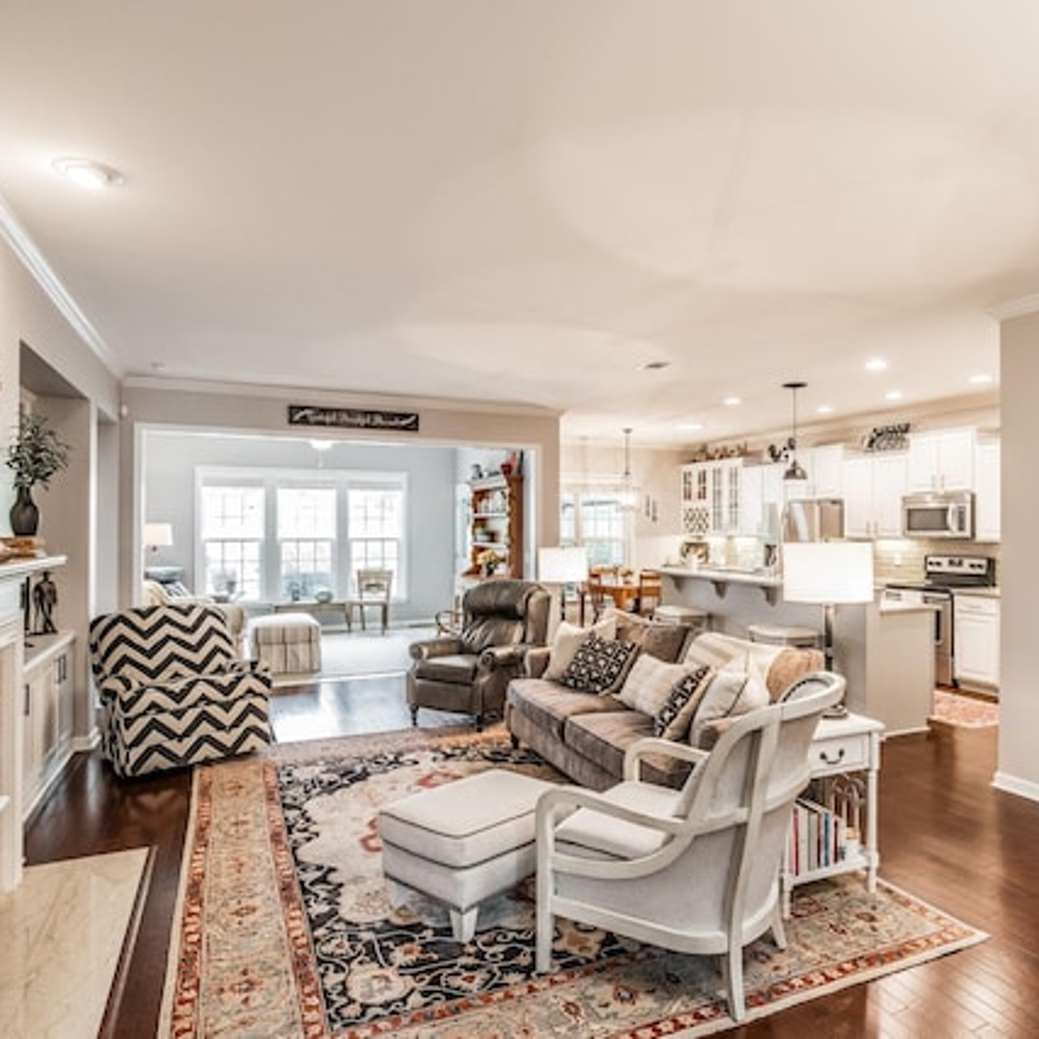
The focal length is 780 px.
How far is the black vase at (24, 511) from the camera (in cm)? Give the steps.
Edge pixels: (24, 485), (24, 537)
Actual span ≈ 21.8 cm
Span in pixels = 537 − 485 = 52 px
Distance = focal length × actual span / span in pixels = 780 × 21.8 / 52 = 327.0 cm
